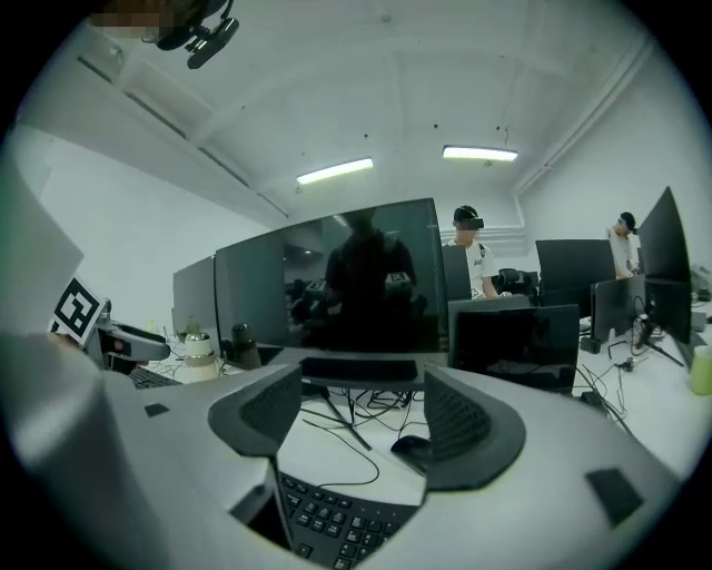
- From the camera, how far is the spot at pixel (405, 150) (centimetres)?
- About 225.5 cm.
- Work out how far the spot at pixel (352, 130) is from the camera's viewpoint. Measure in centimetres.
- About 205.7 cm.
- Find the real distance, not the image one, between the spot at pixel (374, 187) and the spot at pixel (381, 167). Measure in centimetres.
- About 58.8 cm.
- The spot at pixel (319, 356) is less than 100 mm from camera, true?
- No.
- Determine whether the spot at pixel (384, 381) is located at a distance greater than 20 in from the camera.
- No.
